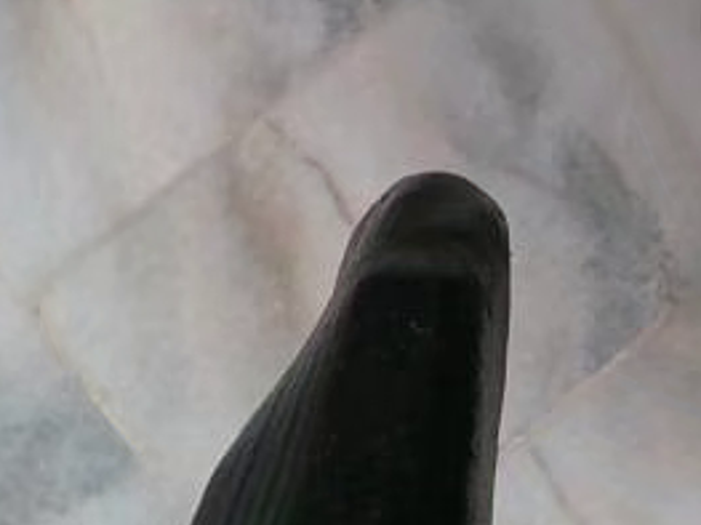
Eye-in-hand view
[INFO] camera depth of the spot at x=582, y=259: 676 millimetres
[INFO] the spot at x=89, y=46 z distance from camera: 799 millimetres
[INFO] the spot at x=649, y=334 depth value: 658 millimetres
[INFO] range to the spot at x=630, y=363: 659 millimetres
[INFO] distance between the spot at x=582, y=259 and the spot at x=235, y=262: 227 millimetres
